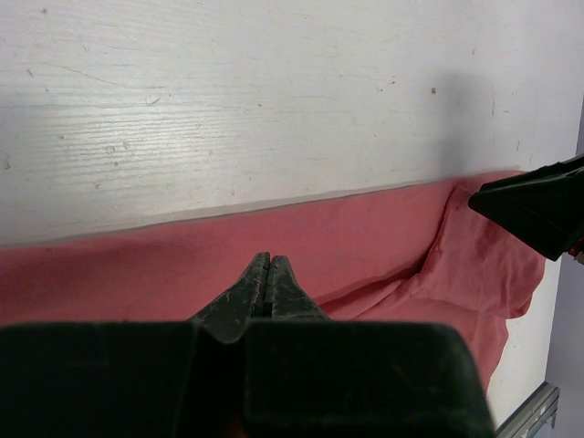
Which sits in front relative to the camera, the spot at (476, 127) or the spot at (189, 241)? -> The spot at (189, 241).
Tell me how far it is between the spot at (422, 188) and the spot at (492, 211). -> Around 6.1 cm.
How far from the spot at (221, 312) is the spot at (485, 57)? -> Around 39.3 cm.
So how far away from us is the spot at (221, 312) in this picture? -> Around 8.6 cm.
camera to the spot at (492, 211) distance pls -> Around 30.6 cm.
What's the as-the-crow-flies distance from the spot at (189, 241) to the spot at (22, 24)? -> Around 11.9 cm.
